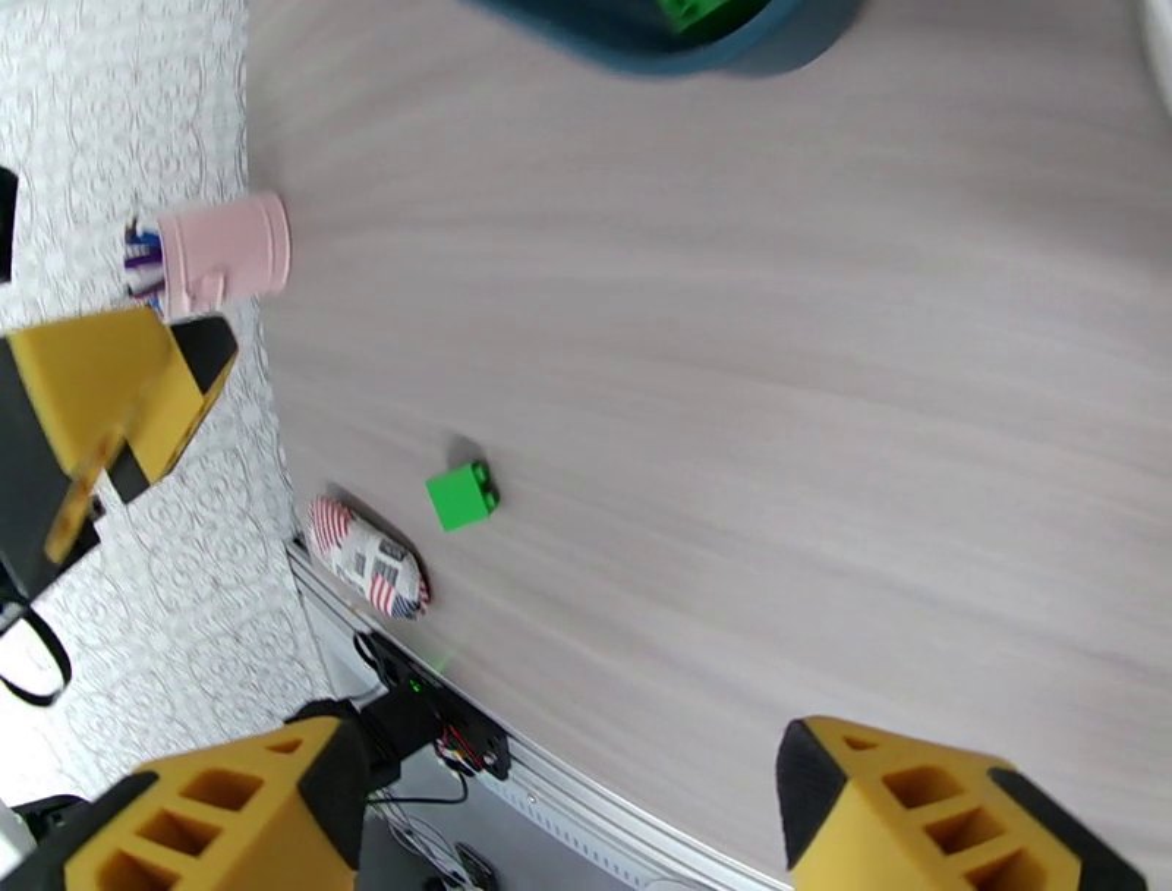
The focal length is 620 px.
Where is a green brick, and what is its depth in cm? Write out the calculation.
Position in the image: (462, 493)
Edge pixels: (454, 471), (473, 522)
Apparent size = sqrt((473 - 454)^2 + (522 - 471)^2) = 54 px
True size: about 3.0 cm
Distance from the camera = focal length * true size / apparent size = 620 * 3.0 / 54 = 34.4 cm
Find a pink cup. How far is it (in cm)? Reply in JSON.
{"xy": [226, 252], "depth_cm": 40.1}
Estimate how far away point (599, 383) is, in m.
0.271
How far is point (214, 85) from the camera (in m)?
0.475
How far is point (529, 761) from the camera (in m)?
0.441
